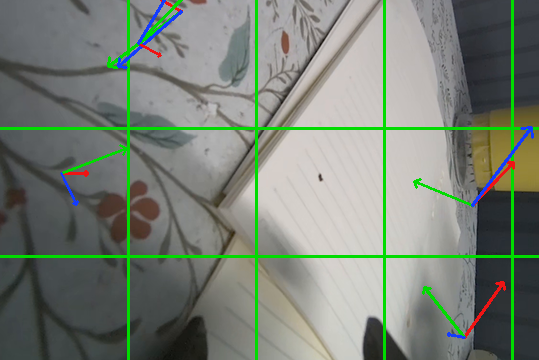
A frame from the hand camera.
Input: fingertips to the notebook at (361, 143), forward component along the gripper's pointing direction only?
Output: Approximately 95mm.
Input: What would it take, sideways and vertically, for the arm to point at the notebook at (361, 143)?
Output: 42mm right, 13mm up.
